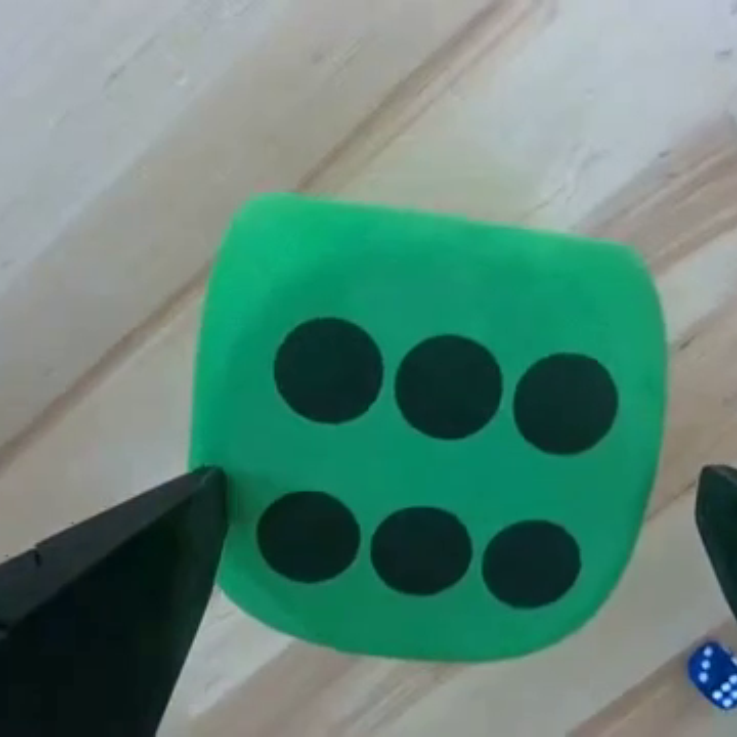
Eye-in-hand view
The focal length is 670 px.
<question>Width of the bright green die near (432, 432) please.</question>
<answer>The bright green die near (432, 432): about 0.074 m.</answer>
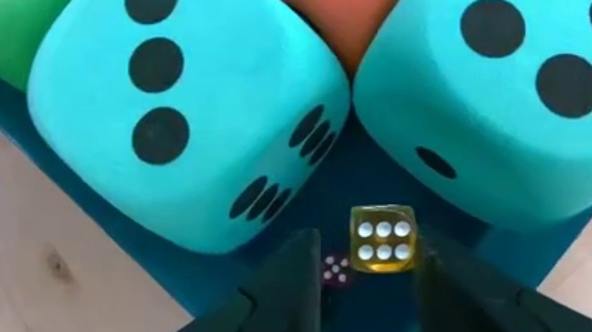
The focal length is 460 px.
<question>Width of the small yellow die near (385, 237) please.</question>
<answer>The small yellow die near (385, 237): about 0.016 m.</answer>
